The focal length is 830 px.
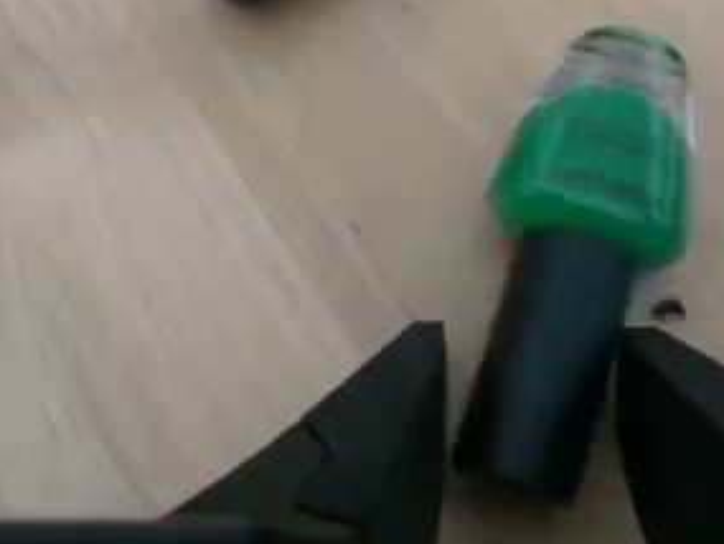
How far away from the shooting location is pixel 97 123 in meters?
0.12

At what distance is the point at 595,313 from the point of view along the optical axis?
9.6 centimetres

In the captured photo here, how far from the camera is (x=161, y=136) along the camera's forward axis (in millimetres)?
120

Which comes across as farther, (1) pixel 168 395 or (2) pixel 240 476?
(1) pixel 168 395

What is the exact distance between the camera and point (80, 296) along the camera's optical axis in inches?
4.45

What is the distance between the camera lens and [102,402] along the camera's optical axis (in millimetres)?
109

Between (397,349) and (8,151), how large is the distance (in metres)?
0.06

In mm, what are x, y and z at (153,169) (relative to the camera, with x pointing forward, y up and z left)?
(118, 15, 29)

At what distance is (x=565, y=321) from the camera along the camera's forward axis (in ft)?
0.31

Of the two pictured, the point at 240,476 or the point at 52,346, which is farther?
the point at 52,346

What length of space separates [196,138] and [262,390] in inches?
1.48

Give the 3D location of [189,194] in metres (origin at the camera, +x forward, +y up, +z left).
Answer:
(0.117, 0.011, 0.024)

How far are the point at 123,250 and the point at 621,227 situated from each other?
0.07 meters

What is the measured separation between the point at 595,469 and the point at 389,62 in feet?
0.21

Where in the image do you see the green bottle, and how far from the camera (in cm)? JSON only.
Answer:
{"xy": [595, 171], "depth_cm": 9.9}

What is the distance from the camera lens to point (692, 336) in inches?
4.24

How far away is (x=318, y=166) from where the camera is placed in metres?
0.12
